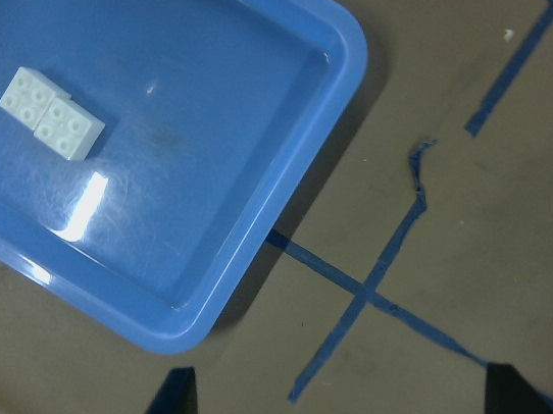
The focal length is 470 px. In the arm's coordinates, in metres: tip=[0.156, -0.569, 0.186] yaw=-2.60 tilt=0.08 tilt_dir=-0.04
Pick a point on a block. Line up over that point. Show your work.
Block: pixel (30, 94)
Where the gripper would land: (338, 267)
Error right in the picture ≈ -0.212 m
Error up in the picture ≈ 0.126 m
Picture right, in the arm's axes = (cos(yaw), sin(yaw)) = (cos(-2.60), sin(-2.60)) = (-0.857, -0.516)
Picture up, in the arm's axes = (-sin(yaw), cos(yaw)) = (0.516, -0.857)
Move = error right × picture right + error up × picture up = -0.212 × (-0.857, -0.516) + 0.126 × (0.516, -0.857) = (0.247, 0.001) m
Goal = tip + move = (0.156, -0.569) + (0.247, 0.001) = (0.403, -0.568) m
Length of the move = √(0.247² + 0.001²) = 0.247 m
Lined up already (within 0.02 m)? 0.247 ≥ 0.02, so no
